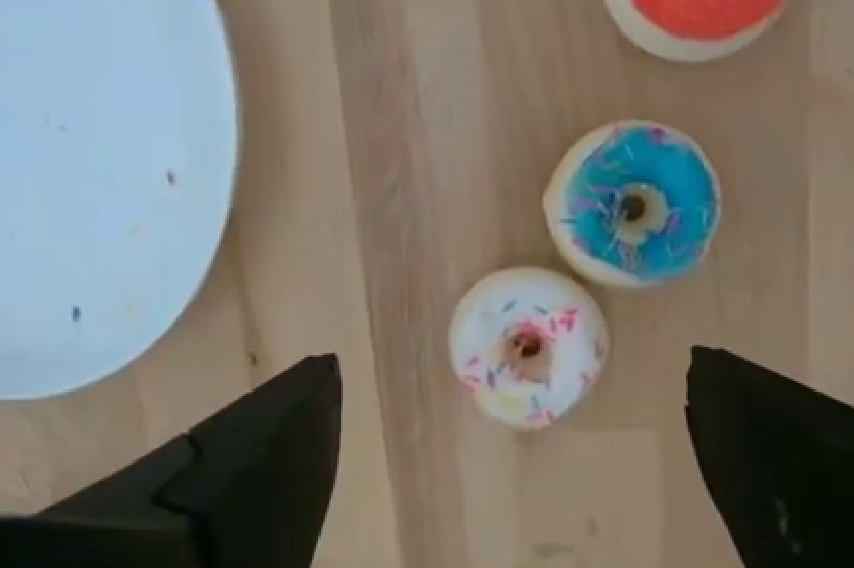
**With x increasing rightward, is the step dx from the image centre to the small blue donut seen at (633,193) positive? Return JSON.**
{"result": "yes"}

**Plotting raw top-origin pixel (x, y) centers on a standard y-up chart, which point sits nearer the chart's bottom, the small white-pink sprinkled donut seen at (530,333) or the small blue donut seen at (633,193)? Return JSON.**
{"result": "the small blue donut"}

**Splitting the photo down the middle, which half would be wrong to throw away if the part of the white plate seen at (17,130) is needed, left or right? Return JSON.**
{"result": "left"}

